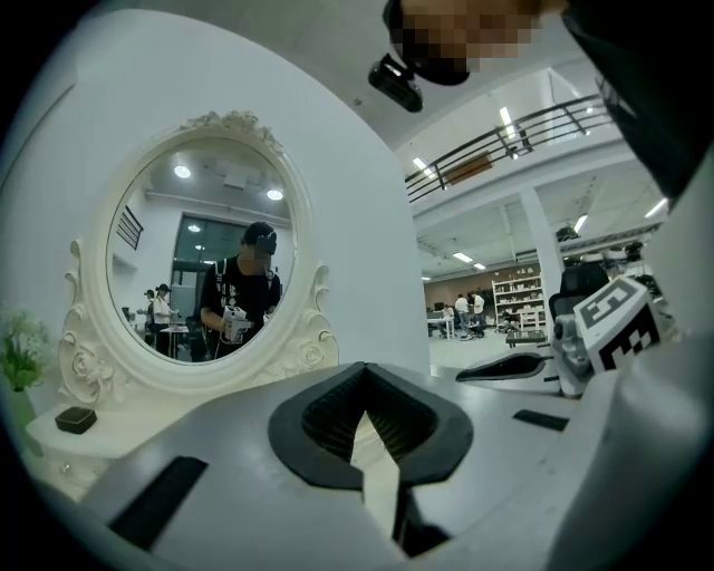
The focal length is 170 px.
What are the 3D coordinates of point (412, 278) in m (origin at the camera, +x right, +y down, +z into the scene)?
(0.249, -0.027, 0.770)

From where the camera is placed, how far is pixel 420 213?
2.837m

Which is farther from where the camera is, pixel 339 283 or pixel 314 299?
pixel 339 283

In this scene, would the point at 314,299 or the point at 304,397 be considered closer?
the point at 304,397

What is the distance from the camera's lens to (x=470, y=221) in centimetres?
266.9

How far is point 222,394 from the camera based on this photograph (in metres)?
0.233

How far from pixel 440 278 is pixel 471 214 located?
3.222 m

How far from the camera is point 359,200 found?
1.967 ft

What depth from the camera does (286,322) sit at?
0.340m

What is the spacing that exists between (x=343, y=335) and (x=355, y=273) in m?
0.190

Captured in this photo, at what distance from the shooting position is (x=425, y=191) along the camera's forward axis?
10.163 ft

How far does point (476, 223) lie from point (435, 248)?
1408 millimetres

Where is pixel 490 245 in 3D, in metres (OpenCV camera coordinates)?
(3.538, -1.033, 3.819)

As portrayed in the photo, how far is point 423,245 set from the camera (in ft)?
12.985

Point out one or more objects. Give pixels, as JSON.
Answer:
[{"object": "small black box", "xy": [76, 418]}]

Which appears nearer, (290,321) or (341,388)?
(341,388)

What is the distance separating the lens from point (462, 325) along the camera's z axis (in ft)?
16.610

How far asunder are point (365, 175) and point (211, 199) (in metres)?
0.590
